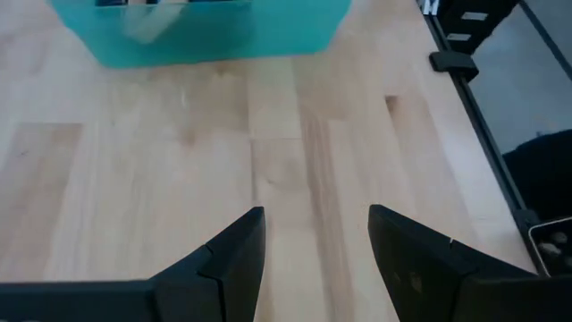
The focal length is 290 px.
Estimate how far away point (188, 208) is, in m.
0.222
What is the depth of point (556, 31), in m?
1.859
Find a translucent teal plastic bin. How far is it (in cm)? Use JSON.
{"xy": [256, 28], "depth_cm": 27.0}
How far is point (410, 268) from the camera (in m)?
0.076
